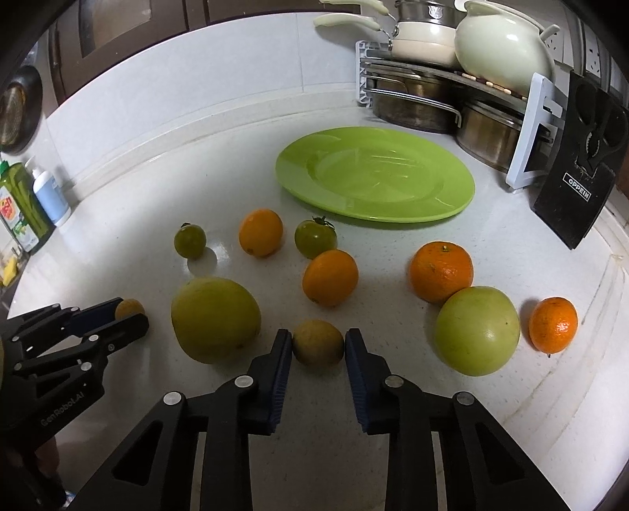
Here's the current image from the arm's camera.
Query: Distance between the green plate at (315, 189) and the spot at (330, 331) please
Result: 14.1 centimetres
Query: Determine the distance from the spot at (233, 218) to the spot at (326, 328).
Result: 15.0 centimetres
Query: Report the point-to-point distance between the spot at (442, 258) and the spot at (433, 318).
Result: 4.0 centimetres
Query: Say the depth of the green plate at (315, 189).
Result: 21.2 centimetres
Query: The spot at (462, 236) vs the spot at (326, 328): is the first one nearer the camera? Write 1 for yes and 0 for no.
Result: 0
Query: Tell me how far into the scene the spot at (330, 331) sits, measured from the camera.
Result: 11.7 centimetres
Query: Estimate how far from the lens the spot at (233, 218) is.
Result: 21.5 centimetres
